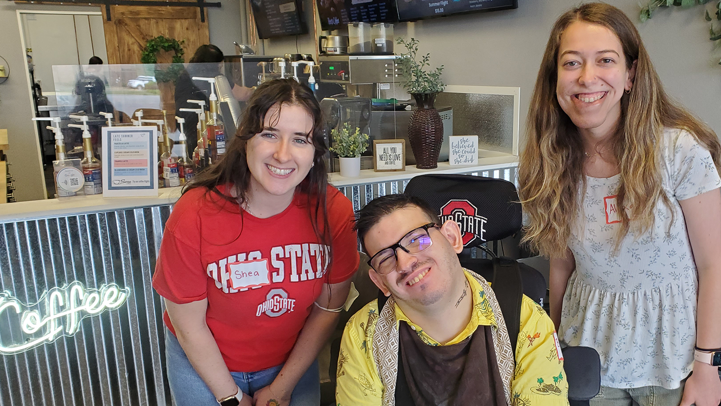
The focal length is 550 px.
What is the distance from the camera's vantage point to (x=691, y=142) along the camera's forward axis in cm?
124

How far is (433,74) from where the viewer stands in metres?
2.51

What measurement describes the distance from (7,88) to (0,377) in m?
5.09

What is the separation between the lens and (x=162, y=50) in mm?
6500

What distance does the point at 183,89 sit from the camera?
2893mm

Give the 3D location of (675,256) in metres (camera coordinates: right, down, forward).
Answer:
(0.74, 0.13, 1.31)

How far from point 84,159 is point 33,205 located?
0.82 ft

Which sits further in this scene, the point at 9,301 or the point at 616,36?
the point at 9,301

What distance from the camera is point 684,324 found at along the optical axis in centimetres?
133

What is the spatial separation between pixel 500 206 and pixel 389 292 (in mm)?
447

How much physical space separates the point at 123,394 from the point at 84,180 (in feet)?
2.82

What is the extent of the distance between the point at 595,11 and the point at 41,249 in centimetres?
192

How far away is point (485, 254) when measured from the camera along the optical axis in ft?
7.79

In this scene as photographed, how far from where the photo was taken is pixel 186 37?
21.9ft

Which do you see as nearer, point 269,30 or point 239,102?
point 239,102

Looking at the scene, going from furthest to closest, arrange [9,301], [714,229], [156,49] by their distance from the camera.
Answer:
1. [156,49]
2. [9,301]
3. [714,229]

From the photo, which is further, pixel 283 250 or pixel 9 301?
pixel 9 301

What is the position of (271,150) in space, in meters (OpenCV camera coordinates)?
(-0.21, -0.13, 1.33)

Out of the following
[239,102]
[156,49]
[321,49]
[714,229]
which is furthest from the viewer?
[156,49]

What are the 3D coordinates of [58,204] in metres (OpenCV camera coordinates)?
(-1.10, 0.00, 2.02)

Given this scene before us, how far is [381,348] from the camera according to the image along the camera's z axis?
1321mm

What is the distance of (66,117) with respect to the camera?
271 cm

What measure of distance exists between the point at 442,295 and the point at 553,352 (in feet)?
0.95
